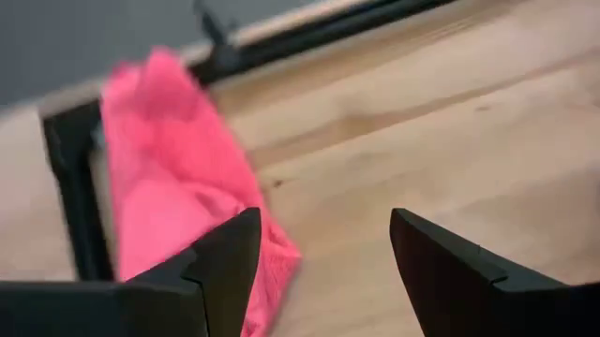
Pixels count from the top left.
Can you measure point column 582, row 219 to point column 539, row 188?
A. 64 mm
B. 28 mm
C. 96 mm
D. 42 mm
D. 42 mm
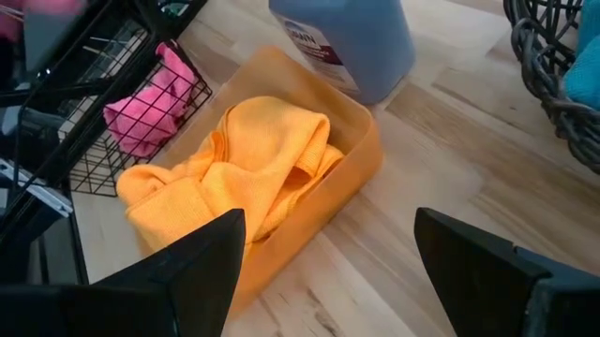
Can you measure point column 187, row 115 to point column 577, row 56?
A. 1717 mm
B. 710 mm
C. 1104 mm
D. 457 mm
D. 457 mm
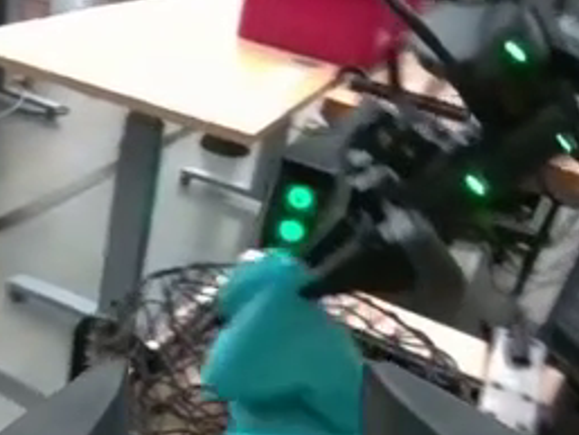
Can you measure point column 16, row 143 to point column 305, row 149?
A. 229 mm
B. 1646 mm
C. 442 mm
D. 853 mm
B. 1646 mm
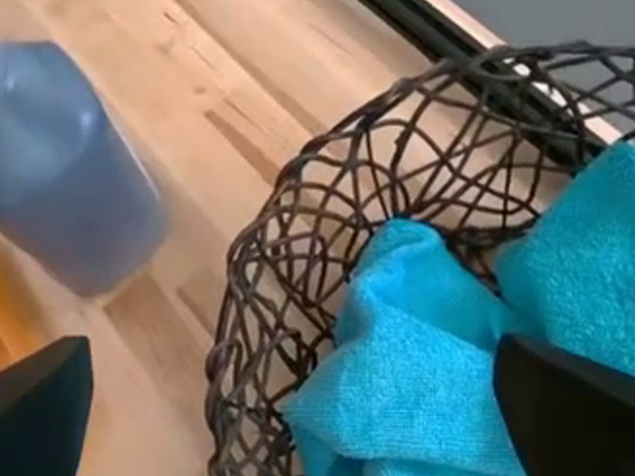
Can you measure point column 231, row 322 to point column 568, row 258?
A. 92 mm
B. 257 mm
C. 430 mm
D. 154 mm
D. 154 mm
